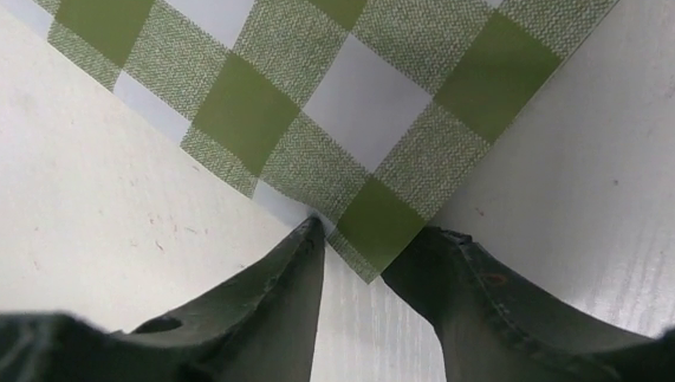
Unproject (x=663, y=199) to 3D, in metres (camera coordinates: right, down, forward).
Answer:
(0.071, 0.002, 0.103)

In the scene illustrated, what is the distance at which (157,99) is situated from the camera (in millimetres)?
150

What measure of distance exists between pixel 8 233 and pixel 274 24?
0.578ft

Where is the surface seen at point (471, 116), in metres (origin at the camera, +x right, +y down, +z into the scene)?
(0.031, -0.017, 0.112)

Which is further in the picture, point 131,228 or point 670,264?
point 131,228

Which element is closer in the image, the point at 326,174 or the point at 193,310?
the point at 193,310

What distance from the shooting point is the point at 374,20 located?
0.370 ft

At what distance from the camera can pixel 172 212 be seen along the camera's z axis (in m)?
0.18

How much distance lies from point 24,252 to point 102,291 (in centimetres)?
4.4

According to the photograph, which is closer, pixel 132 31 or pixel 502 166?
pixel 502 166

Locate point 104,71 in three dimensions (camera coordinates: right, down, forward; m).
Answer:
(-0.068, -0.036, 0.153)

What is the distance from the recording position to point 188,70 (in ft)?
0.47

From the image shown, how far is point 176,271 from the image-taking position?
0.628 feet

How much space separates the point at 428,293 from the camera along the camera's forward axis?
138mm

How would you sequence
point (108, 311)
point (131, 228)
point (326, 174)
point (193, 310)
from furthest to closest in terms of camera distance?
point (108, 311) > point (131, 228) > point (326, 174) > point (193, 310)

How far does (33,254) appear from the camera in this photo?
0.758ft

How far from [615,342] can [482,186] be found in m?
0.06

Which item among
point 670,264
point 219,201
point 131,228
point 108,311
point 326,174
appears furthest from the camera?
point 108,311

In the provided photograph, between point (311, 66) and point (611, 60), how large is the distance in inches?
2.69

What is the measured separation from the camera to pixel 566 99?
4.03 inches

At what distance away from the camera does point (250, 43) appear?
0.426 ft

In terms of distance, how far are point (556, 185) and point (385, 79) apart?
1.83 inches

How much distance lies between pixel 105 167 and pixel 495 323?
15.4cm
